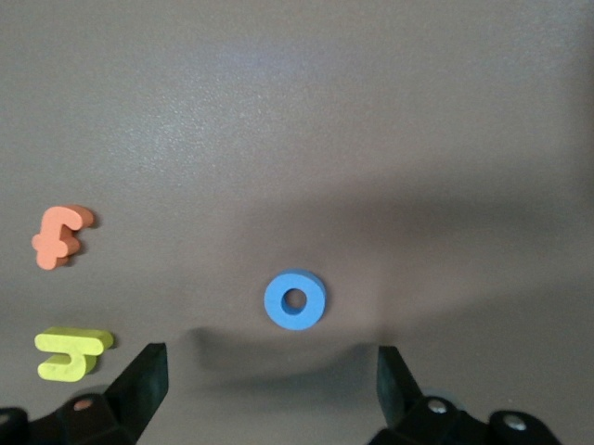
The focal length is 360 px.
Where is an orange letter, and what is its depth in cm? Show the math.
Position in the image: (54, 243)
Edges: (43, 268), (75, 205)
Span in the image = sqrt((75 - 43)^2 + (268 - 205)^2) = 71 px
True span: about 3.2 cm
Depth = focal length * true span / span in the image = 360 * 3.2 / 71 = 16.2 cm
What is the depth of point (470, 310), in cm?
14.8
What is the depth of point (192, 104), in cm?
14.8
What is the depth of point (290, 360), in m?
0.160
